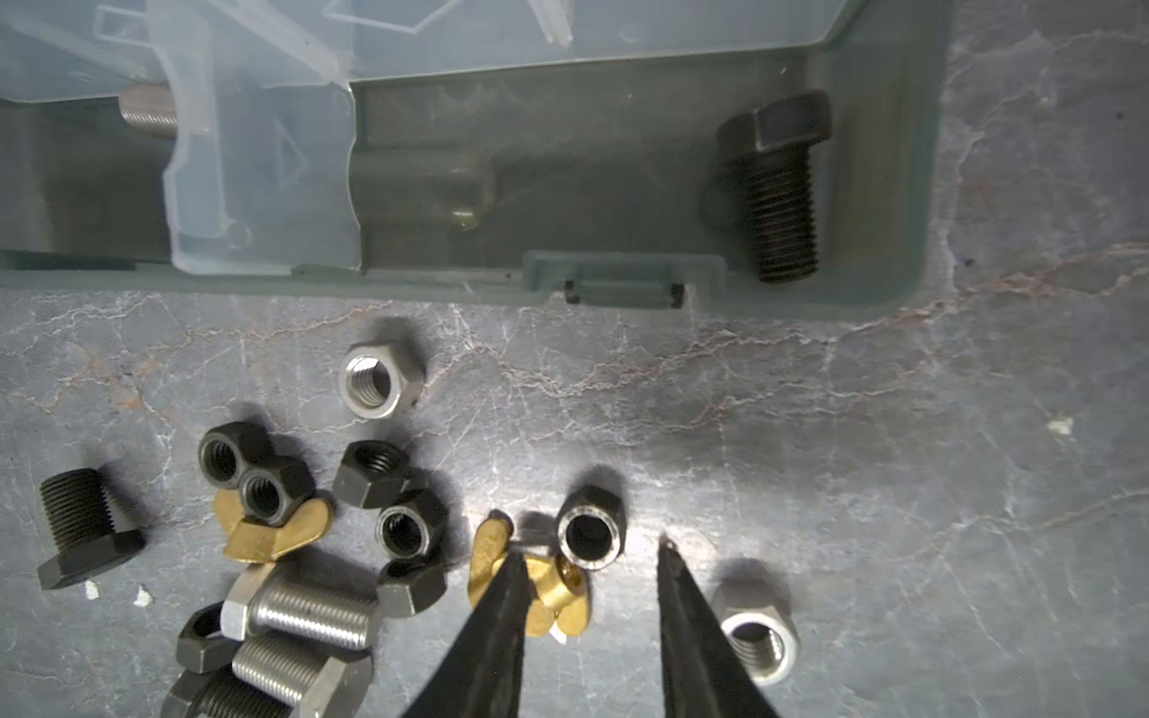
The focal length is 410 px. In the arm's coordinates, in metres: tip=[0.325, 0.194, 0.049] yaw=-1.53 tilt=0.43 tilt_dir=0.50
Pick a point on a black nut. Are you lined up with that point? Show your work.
Black nut: pixel (591, 534)
Going straight down, the gripper lands at: (618, 515)
Error right in the picture ≈ -0.010 m
Error up in the picture ≈ -0.012 m
Picture right, in the arm's axes = (cos(yaw), sin(yaw)) = (cos(-1.53), sin(-1.53)) = (0.041, -0.999)
Picture up, in the arm's axes = (-sin(yaw), cos(yaw)) = (0.999, 0.041)
Move = error right × picture right + error up × picture up = -0.010 × (0.041, -0.999) + (-0.012) × (0.999, 0.041) = (-0.012, 0.009) m
Goal = tip + move = (0.325, 0.194) + (-0.012, 0.009) = (0.313, 0.203) m
Distance to move = √((-0.012)² + 0.009²) = 0.015 m
Lined up (within 0.02 m)? 0.015 < 0.02, so yes
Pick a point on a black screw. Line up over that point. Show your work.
Black screw: pixel (774, 186)
Going straight down, the gripper lands at: (618, 515)
Error right in the picture ≈ 0.039 m
Error up in the picture ≈ 0.088 m
Picture right, in the arm's axes = (cos(yaw), sin(yaw)) = (cos(-1.53), sin(-1.53)) = (0.041, -0.999)
Picture up, in the arm's axes = (-sin(yaw), cos(yaw)) = (0.999, 0.041)
Move = error right × picture right + error up × picture up = 0.039 × (0.041, -0.999) + 0.088 × (0.999, 0.041) = (0.090, -0.035) m
Goal = tip + move = (0.325, 0.194) + (0.090, -0.035) = (0.415, 0.159) m
Distance to move = √(0.090² + (-0.035)²) = 0.097 m
Lined up already (within 0.02 m)? 0.097 ≥ 0.02, so no
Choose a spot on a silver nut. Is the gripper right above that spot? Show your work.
Silver nut: pixel (756, 635)
Going straight down, the gripper lands at: (618, 515)
Error right in the picture ≈ 0.044 m
Error up in the picture ≈ -0.037 m
Picture right, in the arm's axes = (cos(yaw), sin(yaw)) = (cos(-1.53), sin(-1.53)) = (0.041, -0.999)
Picture up, in the arm's axes = (-sin(yaw), cos(yaw)) = (0.999, 0.041)
Move = error right × picture right + error up × picture up = 0.044 × (0.041, -0.999) + (-0.037) × (0.999, 0.041) = (-0.035, -0.045) m
Goal = tip + move = (0.325, 0.194) + (-0.035, -0.045) = (0.290, 0.149) m
Distance to move = √((-0.035)² + (-0.045)²) = 0.057 m
Lined up (within 0.02 m)? 0.057 ≥ 0.02, so no
